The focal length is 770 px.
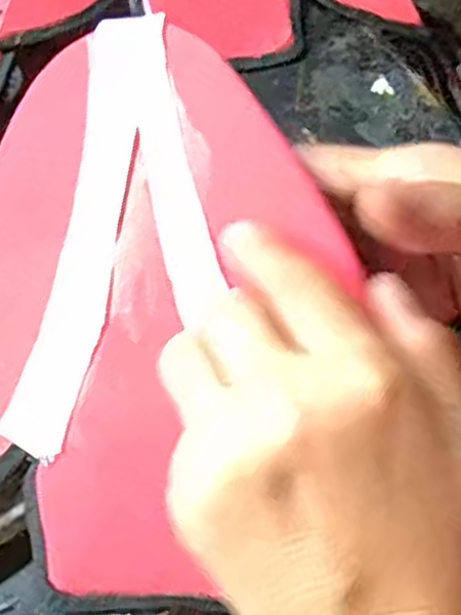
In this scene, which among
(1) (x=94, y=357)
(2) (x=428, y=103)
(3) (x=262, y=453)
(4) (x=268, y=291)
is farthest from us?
(2) (x=428, y=103)

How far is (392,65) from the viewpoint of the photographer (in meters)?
0.423

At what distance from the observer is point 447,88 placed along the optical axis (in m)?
1.208

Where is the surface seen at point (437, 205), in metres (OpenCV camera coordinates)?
(0.056, -0.027, 0.206)

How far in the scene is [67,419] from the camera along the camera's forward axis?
1.011 feet

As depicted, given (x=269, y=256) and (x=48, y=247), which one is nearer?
(x=269, y=256)

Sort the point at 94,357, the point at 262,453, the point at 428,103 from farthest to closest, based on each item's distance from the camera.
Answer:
1. the point at 428,103
2. the point at 94,357
3. the point at 262,453

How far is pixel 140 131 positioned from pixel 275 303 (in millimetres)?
96

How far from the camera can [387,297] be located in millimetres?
234

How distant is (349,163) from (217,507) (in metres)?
0.118

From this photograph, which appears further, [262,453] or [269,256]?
[269,256]

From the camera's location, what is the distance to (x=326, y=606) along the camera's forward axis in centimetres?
20.1

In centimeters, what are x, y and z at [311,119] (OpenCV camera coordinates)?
(4.4, -10.2, 41.2)

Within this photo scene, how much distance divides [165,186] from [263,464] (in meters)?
0.124

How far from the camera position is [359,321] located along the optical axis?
220mm

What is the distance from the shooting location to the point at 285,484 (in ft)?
0.656

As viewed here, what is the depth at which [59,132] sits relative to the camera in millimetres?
303

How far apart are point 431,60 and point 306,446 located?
1119 millimetres

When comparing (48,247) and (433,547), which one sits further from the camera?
(48,247)

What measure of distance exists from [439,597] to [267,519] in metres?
0.046

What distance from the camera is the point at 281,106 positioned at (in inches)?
16.35

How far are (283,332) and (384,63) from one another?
25.9cm

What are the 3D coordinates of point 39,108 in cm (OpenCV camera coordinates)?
(-7.6, -7.9, 30.1)
